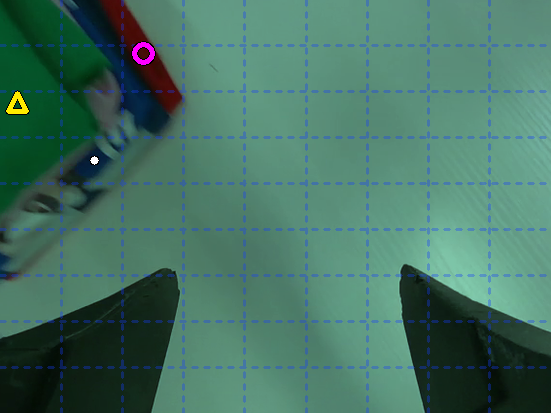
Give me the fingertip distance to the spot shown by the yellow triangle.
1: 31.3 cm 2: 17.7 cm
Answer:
2: 17.7 cm
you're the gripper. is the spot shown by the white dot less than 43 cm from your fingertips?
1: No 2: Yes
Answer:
2: Yes
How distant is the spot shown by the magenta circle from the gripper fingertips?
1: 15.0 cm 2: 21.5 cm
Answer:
2: 21.5 cm
